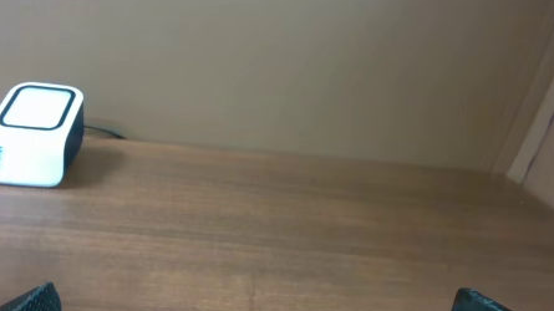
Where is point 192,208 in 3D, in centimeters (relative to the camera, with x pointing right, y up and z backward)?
(-10.0, -6.2, -47.0)

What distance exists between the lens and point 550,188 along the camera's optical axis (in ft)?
2.150

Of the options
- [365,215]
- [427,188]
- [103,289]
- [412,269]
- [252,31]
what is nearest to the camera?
[103,289]

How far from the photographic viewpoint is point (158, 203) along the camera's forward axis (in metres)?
0.469

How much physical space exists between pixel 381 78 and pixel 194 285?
1.415 feet

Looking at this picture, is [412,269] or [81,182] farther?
[81,182]

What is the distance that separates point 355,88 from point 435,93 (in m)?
0.132

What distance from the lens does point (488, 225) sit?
55.6 cm

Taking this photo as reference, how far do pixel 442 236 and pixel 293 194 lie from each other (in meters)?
0.192

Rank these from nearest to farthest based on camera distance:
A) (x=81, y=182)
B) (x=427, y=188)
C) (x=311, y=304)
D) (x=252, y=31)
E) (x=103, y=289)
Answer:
(x=103, y=289) < (x=311, y=304) < (x=81, y=182) < (x=252, y=31) < (x=427, y=188)

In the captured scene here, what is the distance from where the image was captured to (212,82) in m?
0.598

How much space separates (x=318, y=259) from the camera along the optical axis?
42.4 cm

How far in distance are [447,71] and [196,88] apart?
390mm

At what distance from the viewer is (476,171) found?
2.395ft

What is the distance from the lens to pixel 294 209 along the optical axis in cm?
50.6

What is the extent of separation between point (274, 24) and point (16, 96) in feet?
1.147

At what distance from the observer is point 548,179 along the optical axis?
0.662 m

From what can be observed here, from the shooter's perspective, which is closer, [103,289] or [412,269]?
[103,289]

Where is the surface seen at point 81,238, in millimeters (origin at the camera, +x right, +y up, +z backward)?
(-193, -82, -387)

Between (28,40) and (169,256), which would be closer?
(169,256)

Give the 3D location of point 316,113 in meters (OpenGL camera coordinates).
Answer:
(0.062, 0.066, -0.642)

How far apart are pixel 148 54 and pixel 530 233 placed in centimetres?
58.1

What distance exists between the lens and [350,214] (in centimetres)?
51.9
